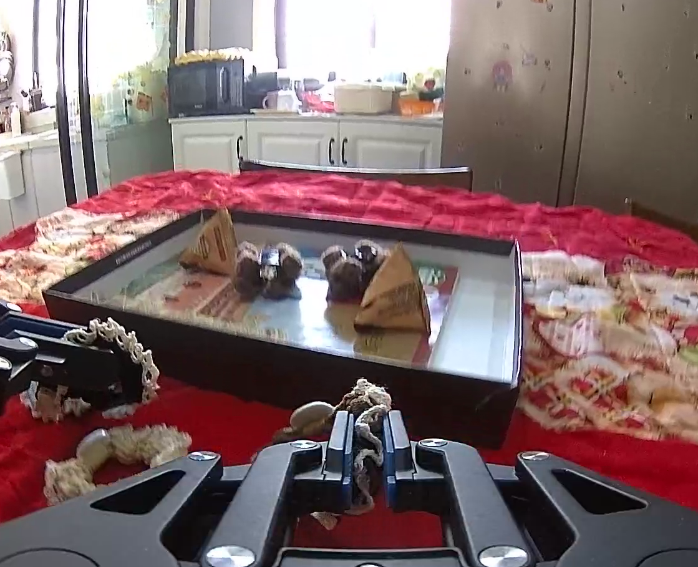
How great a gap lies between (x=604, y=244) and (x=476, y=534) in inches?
20.53

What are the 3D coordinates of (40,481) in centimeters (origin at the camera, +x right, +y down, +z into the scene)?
(-15.4, 9.5, 17.8)

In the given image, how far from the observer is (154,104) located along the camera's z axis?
2.162 m

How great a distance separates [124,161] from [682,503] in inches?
95.24

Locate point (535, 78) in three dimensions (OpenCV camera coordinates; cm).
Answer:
(56.4, -63.8, 125.2)

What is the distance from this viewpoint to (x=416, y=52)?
6.784 feet

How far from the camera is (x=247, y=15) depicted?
7.110 feet

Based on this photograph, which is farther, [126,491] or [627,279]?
[627,279]

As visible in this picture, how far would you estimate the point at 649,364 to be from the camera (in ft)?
0.895

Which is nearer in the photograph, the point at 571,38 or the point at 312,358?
the point at 312,358

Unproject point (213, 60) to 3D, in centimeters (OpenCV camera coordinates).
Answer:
(-63.9, -105.1, 194.2)

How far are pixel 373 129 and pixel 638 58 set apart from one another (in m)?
1.077

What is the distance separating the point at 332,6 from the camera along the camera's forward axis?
2.120 m

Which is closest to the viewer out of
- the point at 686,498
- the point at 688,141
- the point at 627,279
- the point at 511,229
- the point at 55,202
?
the point at 686,498

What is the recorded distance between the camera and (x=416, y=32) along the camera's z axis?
203.5 centimetres

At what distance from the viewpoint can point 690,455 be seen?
191mm

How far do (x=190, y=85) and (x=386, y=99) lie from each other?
96.1 centimetres

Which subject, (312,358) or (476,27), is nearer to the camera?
(312,358)

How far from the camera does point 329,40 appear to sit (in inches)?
86.40

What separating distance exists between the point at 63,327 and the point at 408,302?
0.205 metres

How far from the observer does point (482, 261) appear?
39.3cm

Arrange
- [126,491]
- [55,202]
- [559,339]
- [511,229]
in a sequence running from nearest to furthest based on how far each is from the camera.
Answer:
[126,491] < [559,339] < [511,229] < [55,202]

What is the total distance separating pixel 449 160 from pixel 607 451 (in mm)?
1350
